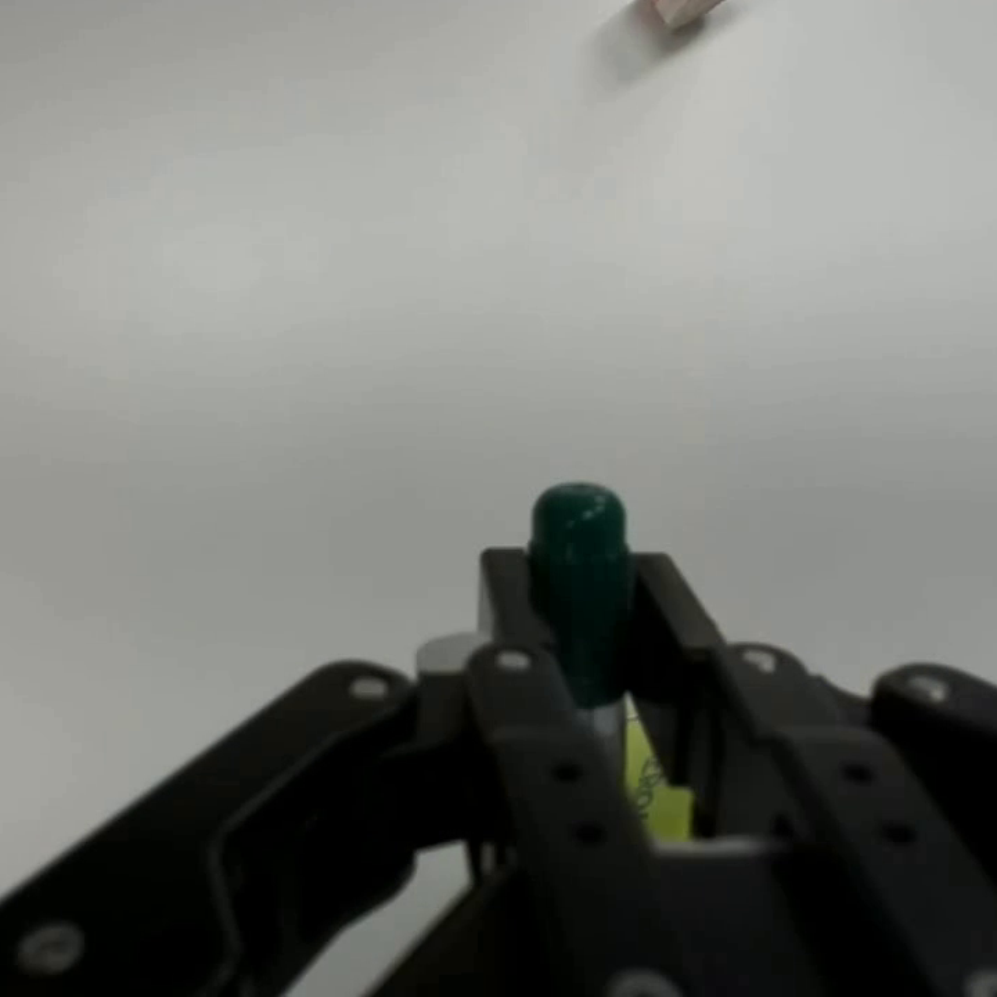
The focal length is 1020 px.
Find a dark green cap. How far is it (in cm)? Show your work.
Pixel: (582, 572)
Edges: (573, 483), (593, 706)
Apparent size = sqrt((593 - 573)**2 + (706 - 483)**2) = 224 px
Actual size ~ 3.5 cm
Depth = focal length * actual size / apparent size = 1020 * 3.5 / 224 = 15.9 cm
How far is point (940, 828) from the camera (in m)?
0.090
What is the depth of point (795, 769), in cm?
9.8
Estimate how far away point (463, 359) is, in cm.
33.8
